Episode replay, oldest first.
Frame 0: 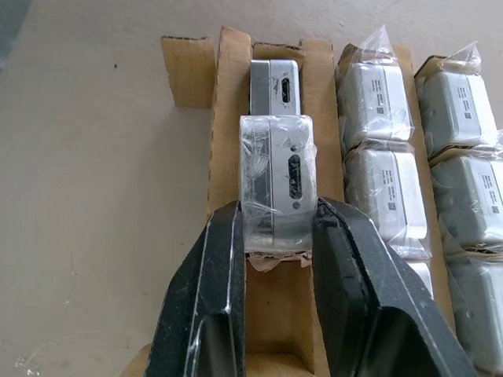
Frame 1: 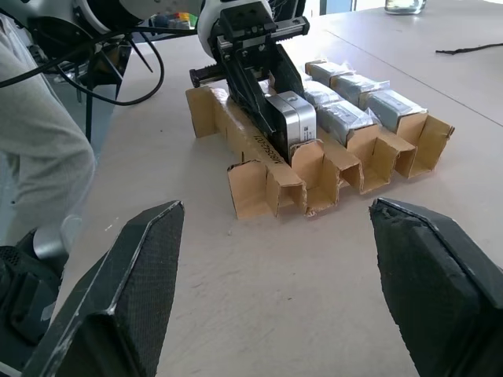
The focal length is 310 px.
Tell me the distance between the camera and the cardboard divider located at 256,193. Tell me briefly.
Somewhere near 9.1 inches.
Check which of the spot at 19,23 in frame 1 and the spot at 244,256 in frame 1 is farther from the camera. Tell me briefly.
The spot at 19,23 in frame 1 sits farther back.
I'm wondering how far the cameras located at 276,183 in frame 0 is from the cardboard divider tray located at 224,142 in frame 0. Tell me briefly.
About 1.8 inches, straight-line.
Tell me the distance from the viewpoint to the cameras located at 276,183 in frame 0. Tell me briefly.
Looks like 3.8 inches.
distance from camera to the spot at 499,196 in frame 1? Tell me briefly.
8.9 inches from the camera.
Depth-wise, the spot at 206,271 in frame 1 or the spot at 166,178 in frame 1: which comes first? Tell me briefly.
That would be the spot at 206,271 in frame 1.
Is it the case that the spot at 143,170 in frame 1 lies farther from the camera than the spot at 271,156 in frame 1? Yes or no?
Yes.
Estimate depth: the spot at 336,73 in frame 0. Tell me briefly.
The depth is 6.3 inches.
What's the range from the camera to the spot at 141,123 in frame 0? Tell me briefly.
6.7 inches or so.
